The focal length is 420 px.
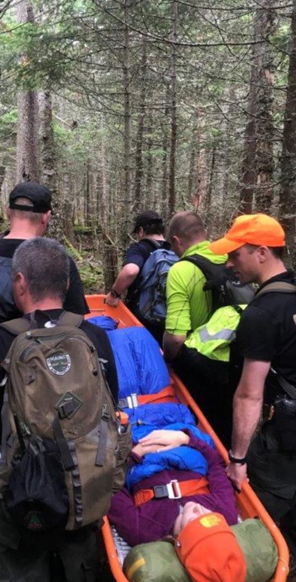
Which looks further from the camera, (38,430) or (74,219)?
(74,219)

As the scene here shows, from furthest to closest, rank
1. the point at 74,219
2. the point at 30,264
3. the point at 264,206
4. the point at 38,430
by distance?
1. the point at 74,219
2. the point at 264,206
3. the point at 30,264
4. the point at 38,430

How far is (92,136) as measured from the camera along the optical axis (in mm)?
18281

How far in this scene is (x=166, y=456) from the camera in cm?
253

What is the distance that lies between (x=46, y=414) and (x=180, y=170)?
22780 millimetres

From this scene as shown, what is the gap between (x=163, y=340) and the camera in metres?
3.90

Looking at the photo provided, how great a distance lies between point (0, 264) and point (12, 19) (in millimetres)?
15353

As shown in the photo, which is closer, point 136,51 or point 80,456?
point 80,456

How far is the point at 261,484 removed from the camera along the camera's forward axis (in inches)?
113

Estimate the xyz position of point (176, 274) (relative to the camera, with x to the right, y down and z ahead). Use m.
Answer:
(0.25, -0.15, 3.70)

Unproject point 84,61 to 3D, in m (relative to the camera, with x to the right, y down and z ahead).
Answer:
(-1.26, -4.60, 8.48)

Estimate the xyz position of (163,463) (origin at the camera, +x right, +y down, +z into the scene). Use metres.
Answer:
(0.09, 1.03, 2.53)

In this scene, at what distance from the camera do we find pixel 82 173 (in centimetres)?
3316

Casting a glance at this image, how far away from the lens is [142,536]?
2281mm

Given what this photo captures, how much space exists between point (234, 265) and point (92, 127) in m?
18.1

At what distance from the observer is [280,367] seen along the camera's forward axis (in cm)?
260

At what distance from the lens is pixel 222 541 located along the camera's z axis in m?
1.87

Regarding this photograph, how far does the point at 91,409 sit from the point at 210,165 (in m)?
16.9

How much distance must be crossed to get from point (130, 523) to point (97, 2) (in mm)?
9507

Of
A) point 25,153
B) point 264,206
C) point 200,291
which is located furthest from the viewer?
point 25,153

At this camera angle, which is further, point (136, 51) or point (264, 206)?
point (136, 51)

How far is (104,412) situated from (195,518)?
685mm

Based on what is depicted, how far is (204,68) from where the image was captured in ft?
35.8
